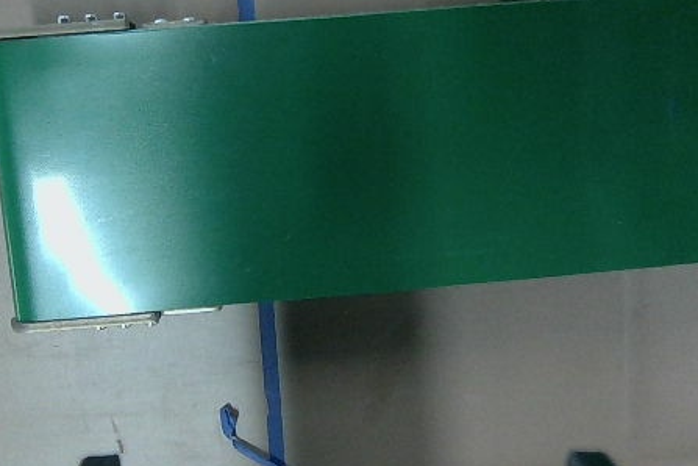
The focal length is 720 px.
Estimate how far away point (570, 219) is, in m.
0.39
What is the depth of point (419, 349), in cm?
47.4
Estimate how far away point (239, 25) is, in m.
0.37
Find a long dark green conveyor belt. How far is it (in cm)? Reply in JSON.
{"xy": [383, 152], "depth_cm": 38.4}
